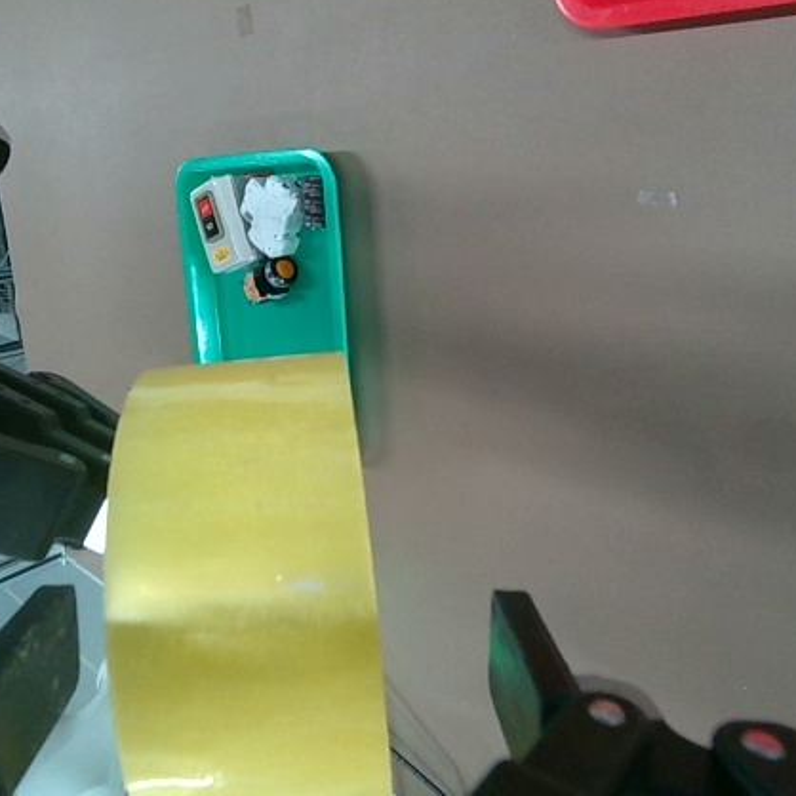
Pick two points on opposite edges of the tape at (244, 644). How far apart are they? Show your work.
Real size ≈ 5.5 cm
Edge pixels: (107, 595), (371, 573)
Size in the image = √((371 - 107)² + (595 - 573)²) = 265 px
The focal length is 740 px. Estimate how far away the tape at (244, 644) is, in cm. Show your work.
Distance = focal length · real size / size in the image = 740 · 5.5 / 265 = 15.4 cm
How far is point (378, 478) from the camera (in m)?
0.804
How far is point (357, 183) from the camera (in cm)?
73.5
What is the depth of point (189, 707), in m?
0.151
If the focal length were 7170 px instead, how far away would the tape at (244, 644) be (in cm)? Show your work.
Distance = focal length · real size / size in the image = 7170 · 5.5 / 265 = 148.8 cm
